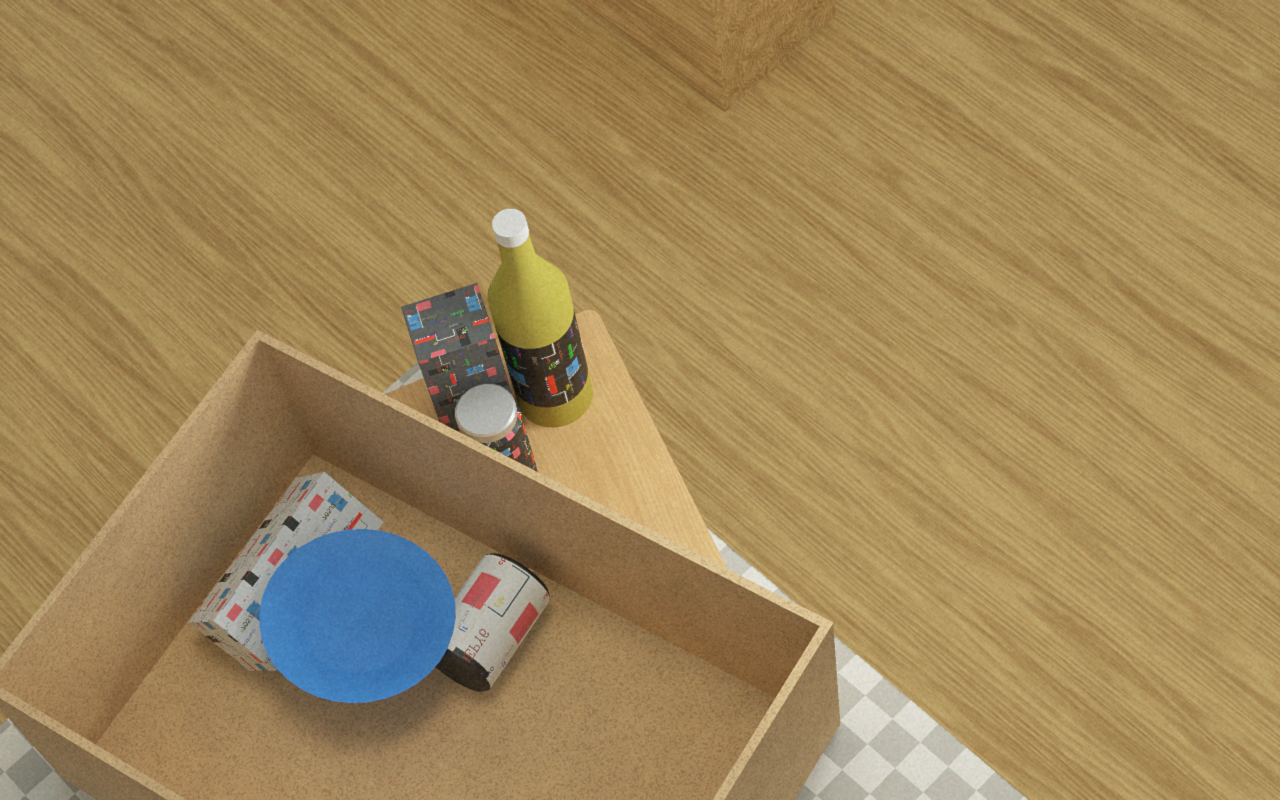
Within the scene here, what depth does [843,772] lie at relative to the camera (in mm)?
2040

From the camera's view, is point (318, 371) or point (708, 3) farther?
point (708, 3)

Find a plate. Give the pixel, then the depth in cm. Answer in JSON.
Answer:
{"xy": [357, 615], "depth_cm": 208.6}

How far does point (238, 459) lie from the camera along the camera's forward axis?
213.2 centimetres

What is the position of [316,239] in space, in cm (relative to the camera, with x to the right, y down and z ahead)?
(-46.8, -23.2, 329.8)

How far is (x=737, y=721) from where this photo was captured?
6.794 ft

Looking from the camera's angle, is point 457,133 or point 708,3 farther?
point 457,133

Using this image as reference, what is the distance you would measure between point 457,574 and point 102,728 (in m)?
0.359

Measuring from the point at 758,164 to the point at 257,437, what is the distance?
51.58 inches

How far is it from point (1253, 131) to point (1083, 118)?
9.34 inches

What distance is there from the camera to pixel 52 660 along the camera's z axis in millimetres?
1996

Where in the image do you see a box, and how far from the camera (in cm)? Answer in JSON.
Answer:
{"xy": [454, 347], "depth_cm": 208.8}

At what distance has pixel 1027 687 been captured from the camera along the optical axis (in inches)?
111.87

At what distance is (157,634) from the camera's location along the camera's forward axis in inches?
84.22

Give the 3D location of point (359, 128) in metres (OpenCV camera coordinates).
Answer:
(-0.417, -0.404, 3.392)

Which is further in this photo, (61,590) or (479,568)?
(479,568)

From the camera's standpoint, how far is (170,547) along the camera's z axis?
2.092 m

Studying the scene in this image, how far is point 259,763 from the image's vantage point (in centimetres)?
209.8

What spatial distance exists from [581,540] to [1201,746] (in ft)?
3.592
